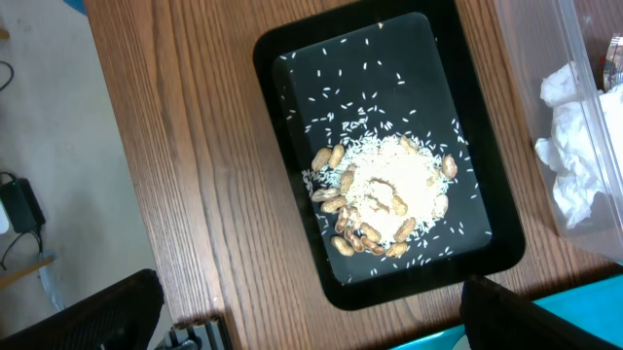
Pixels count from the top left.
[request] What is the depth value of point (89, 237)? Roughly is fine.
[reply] 120 centimetres
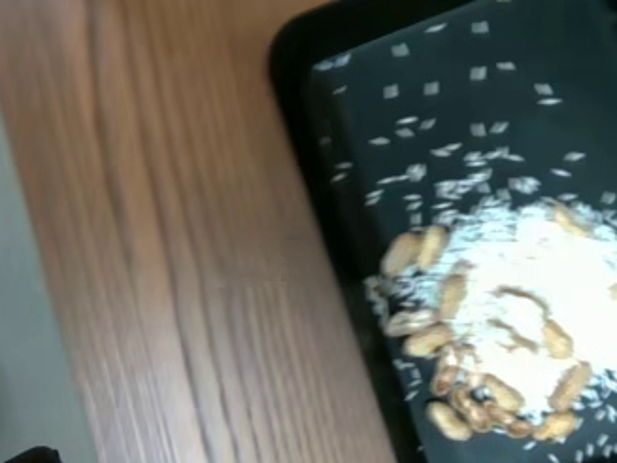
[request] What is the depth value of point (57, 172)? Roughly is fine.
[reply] 38 centimetres
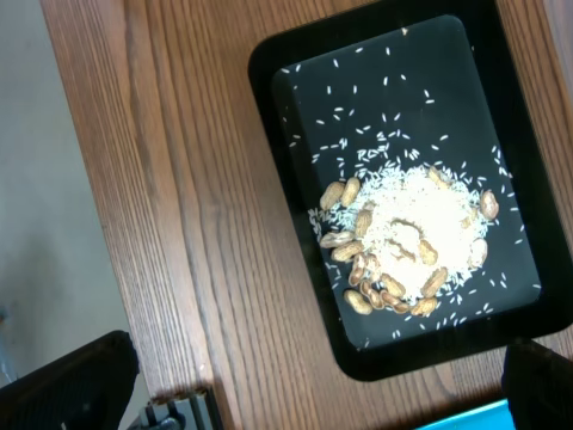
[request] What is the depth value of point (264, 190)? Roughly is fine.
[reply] 34 centimetres
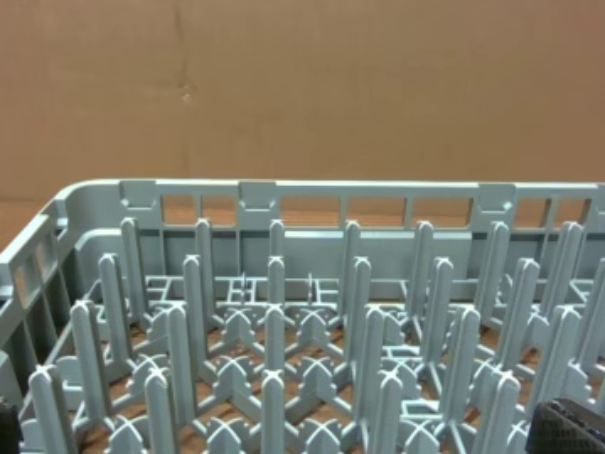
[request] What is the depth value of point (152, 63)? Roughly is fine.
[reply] 57 centimetres
